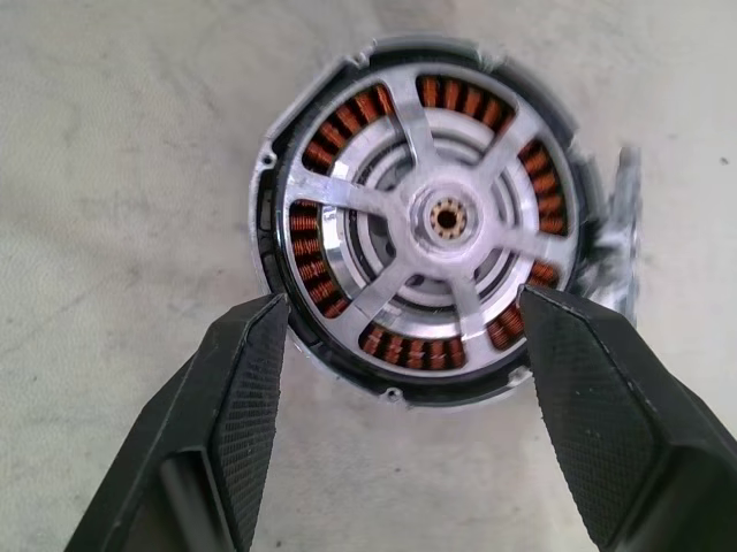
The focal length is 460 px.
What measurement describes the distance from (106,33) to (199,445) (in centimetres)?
11.4

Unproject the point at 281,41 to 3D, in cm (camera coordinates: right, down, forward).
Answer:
(-2.4, -7.0, 13.5)

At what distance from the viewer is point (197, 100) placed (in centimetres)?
12.3

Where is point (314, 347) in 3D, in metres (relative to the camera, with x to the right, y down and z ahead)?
(-0.012, 0.018, 0.117)

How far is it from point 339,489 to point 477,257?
7.1 cm

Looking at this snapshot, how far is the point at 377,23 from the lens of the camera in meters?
0.149

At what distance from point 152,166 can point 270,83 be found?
41 mm

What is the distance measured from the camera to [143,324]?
4.32 inches

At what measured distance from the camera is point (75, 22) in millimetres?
115

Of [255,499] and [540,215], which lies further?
[540,215]

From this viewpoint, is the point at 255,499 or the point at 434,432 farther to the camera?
the point at 434,432

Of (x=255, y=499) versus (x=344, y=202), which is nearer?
(x=255, y=499)

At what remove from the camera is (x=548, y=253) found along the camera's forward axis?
11.9 cm

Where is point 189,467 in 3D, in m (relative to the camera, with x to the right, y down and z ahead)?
(-0.022, 0.025, 0.059)

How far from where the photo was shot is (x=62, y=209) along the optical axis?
10.7cm

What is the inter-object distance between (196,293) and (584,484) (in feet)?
0.304

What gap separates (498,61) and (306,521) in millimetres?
127

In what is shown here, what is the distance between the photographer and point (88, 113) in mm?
113

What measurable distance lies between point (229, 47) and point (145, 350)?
0.285 ft

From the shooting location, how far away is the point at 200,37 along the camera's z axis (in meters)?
0.127

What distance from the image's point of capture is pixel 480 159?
0.117m
